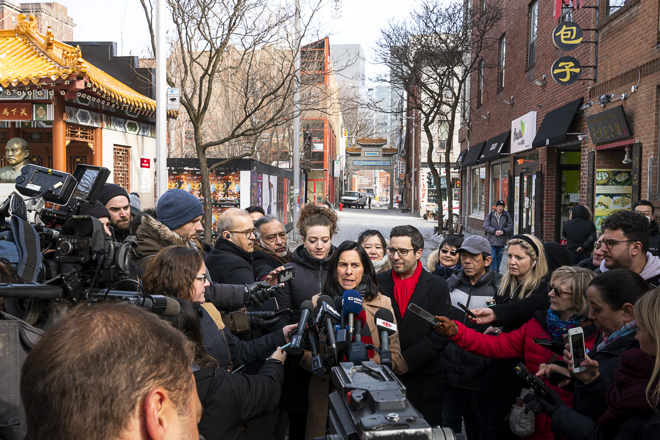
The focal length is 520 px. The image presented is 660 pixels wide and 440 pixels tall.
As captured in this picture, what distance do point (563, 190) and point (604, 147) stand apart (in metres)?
4.10

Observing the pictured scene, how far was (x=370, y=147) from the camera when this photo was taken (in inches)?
2837

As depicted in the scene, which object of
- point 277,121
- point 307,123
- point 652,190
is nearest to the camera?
point 652,190

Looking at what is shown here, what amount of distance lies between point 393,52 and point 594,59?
9828mm

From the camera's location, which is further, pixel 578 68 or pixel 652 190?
pixel 578 68

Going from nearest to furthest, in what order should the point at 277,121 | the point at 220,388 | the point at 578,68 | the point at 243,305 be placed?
the point at 220,388, the point at 243,305, the point at 578,68, the point at 277,121

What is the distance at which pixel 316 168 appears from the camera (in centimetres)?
5562

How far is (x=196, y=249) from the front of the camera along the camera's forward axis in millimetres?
3141

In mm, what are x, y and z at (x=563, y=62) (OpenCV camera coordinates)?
(5137, -3466, 11516)

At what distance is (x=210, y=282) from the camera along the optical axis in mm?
3559

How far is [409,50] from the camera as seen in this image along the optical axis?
20344 mm

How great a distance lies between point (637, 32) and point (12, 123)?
13.1 m

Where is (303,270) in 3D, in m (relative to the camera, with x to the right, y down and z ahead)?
(-0.21, 0.40, 4.15)

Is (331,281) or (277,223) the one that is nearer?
(331,281)

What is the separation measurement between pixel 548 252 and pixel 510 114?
48.5 feet

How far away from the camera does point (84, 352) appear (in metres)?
1.17

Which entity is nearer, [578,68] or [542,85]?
[578,68]

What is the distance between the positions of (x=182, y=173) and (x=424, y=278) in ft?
44.0

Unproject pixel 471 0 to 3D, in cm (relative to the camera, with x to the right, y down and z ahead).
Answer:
(610, -949, 2258)

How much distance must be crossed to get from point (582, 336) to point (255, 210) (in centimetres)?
466

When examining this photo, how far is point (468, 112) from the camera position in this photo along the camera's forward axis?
2527 cm

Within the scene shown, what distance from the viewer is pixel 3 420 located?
4.70 ft

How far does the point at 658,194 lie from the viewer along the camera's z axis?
8.82 m
